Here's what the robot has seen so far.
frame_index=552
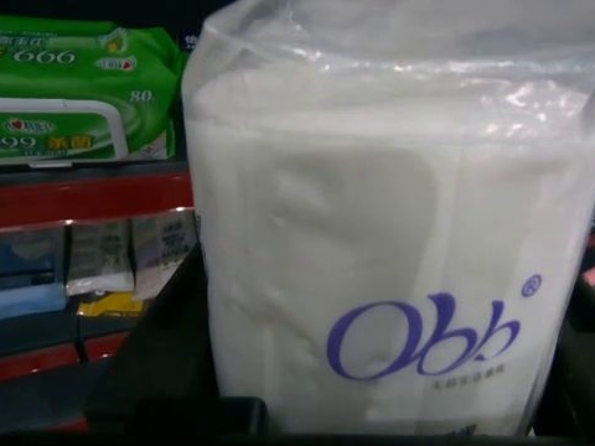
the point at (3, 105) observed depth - 28.9 cm
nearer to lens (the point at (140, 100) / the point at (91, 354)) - the point at (140, 100)
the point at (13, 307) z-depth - 66.2 cm
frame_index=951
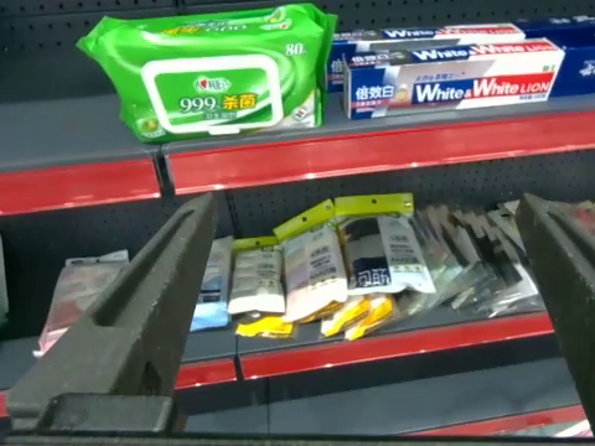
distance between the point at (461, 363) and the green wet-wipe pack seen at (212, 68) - 94.6 cm
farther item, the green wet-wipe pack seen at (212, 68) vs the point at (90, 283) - the point at (90, 283)
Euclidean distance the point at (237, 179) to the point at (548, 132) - 33.5 cm
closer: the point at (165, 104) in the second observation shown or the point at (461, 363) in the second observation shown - the point at (165, 104) in the second observation shown
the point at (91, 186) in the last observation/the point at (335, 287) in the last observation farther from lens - the point at (335, 287) in the last observation
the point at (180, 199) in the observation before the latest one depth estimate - 39.7 cm
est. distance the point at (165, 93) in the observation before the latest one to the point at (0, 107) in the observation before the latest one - 10.4 cm
